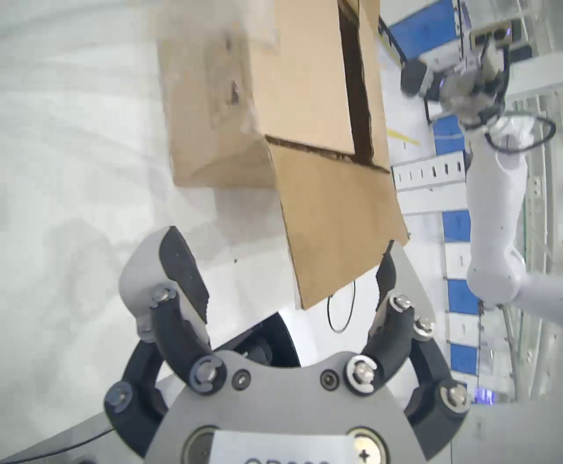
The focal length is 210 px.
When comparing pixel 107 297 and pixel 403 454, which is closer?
pixel 403 454

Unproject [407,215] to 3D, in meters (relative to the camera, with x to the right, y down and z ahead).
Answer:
(1.753, -0.241, 2.974)

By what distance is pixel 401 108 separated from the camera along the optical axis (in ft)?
10.986

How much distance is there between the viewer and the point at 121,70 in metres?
0.214

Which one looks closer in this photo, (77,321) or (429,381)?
(429,381)

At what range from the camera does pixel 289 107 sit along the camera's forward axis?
16.0 cm

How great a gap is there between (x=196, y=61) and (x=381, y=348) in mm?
246

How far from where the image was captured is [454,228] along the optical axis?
14.468 ft

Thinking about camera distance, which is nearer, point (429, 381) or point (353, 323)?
point (429, 381)

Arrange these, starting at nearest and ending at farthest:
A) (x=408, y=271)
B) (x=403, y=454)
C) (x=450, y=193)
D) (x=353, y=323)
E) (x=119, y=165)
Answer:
1. (x=403, y=454)
2. (x=408, y=271)
3. (x=119, y=165)
4. (x=353, y=323)
5. (x=450, y=193)

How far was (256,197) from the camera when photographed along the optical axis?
35.0cm

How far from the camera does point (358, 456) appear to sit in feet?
0.148

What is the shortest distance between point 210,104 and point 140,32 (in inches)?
6.86

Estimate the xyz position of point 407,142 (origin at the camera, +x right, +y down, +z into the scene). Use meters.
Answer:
(2.058, -1.531, 3.483)

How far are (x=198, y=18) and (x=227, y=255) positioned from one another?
260mm

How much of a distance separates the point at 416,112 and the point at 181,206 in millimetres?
5126

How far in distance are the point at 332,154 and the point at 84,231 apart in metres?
0.255

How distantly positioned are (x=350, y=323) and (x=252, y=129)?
189.4 cm

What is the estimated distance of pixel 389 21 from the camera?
255.1cm

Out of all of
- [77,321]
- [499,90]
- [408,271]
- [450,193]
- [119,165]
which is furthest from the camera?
[450,193]

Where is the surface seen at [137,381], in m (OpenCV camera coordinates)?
(-0.050, 0.051, 0.068)

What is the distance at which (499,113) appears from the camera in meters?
0.293

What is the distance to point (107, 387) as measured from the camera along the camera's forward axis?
0.626 ft
